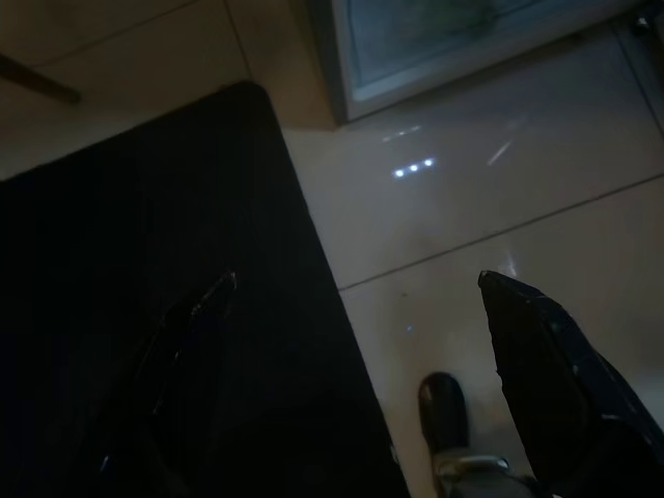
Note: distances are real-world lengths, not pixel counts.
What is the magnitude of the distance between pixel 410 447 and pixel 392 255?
0.293 meters

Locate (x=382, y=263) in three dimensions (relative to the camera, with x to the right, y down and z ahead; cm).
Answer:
(7.6, 2.3, 65.7)

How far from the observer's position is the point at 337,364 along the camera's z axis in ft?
2.136

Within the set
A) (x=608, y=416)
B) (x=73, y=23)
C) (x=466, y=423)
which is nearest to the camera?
(x=608, y=416)

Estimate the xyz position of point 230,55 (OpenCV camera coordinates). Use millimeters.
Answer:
(-178, -332, 716)

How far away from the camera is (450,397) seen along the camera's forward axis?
61.1 cm

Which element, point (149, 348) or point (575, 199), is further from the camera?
point (575, 199)

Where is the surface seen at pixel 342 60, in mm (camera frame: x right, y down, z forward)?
(10, -203, 451)

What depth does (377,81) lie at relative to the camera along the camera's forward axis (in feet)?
1.909

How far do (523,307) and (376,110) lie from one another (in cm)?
60.3

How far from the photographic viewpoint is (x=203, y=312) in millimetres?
88

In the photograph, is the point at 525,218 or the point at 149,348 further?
the point at 525,218

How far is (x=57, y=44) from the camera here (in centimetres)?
79.3

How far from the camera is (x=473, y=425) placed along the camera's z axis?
2.040 ft

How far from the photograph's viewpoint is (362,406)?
2.108 feet

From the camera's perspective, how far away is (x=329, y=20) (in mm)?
370

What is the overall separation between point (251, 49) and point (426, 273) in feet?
1.564

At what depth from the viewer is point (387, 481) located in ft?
2.062

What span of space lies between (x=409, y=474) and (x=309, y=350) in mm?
239

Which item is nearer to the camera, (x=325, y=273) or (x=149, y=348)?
(x=149, y=348)

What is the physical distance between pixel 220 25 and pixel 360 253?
1.543 ft

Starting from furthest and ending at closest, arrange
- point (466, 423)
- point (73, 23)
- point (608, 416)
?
point (73, 23)
point (466, 423)
point (608, 416)

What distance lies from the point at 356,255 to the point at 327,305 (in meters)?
0.091
